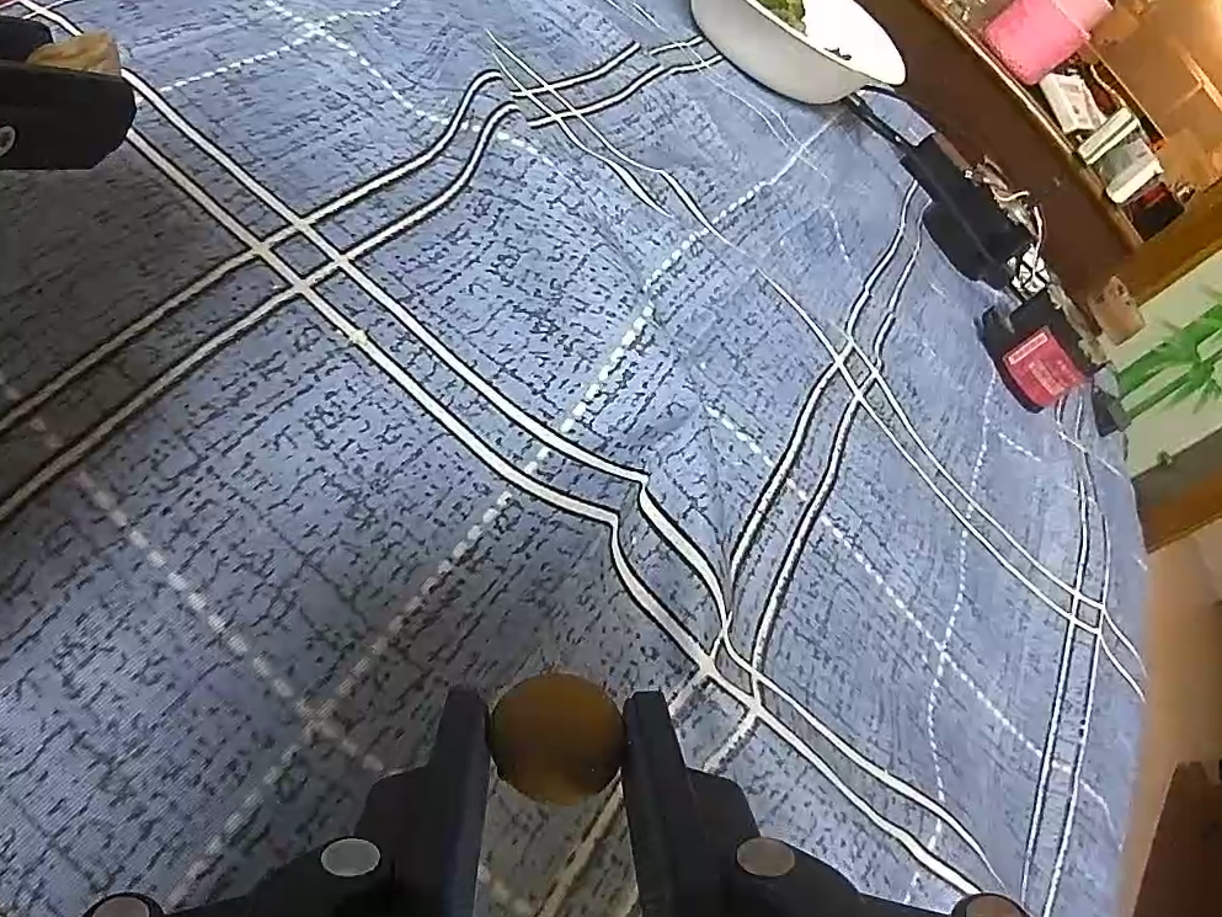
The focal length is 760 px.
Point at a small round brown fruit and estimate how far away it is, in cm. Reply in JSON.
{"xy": [558, 737], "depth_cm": 11.1}
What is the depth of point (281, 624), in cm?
13.7
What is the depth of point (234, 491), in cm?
14.2
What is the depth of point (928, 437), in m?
0.28
